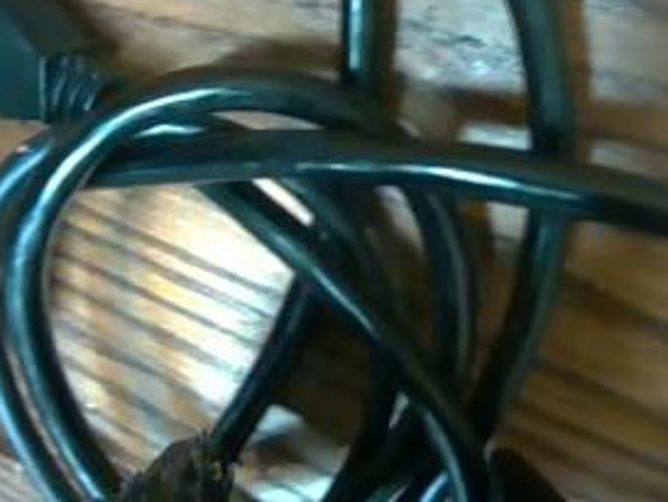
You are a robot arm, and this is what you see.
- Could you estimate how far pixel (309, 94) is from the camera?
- Approximately 8.3cm.
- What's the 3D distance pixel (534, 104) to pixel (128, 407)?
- Approximately 7.5cm.
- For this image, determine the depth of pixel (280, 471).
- Approximately 11.4cm.
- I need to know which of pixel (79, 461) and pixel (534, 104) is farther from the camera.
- Pixel (79, 461).
